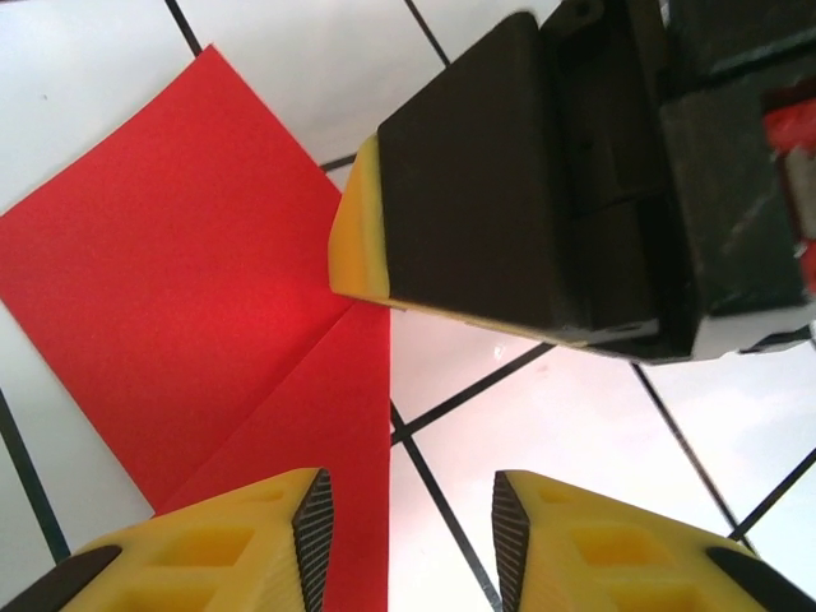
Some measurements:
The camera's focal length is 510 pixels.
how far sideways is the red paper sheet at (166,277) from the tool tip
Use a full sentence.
The left-right offset of the red paper sheet at (166,277) with respect to the end effector is 79mm to the left.
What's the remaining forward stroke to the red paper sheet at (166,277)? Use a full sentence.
In the gripper's forward direction, the gap from the tips to the red paper sheet at (166,277) measures 81mm.
